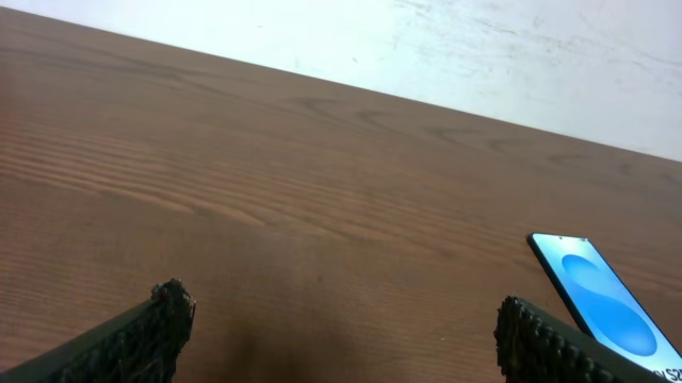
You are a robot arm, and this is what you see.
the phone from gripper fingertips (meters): 0.316
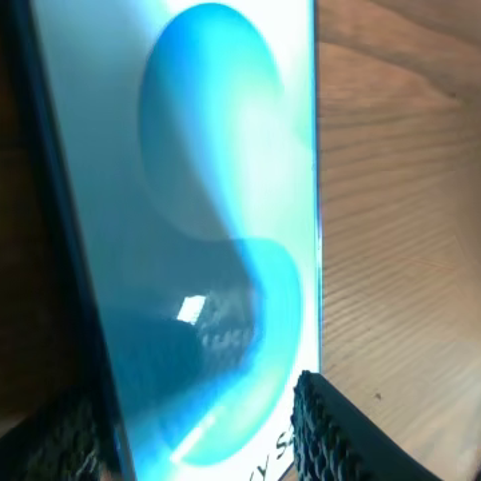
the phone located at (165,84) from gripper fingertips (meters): 0.064
